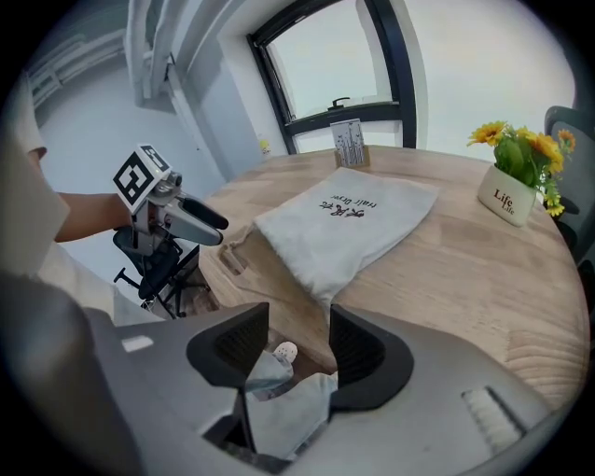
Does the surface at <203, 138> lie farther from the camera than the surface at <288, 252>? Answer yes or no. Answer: Yes.
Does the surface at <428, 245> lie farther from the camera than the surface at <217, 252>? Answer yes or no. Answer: No.
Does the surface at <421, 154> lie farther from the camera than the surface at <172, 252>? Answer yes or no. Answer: No.
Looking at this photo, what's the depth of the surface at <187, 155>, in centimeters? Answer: 111.2 centimeters.
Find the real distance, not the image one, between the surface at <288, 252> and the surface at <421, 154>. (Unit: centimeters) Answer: 56.9 centimeters.
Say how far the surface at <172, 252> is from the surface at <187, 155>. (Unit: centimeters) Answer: 98.6 centimeters.
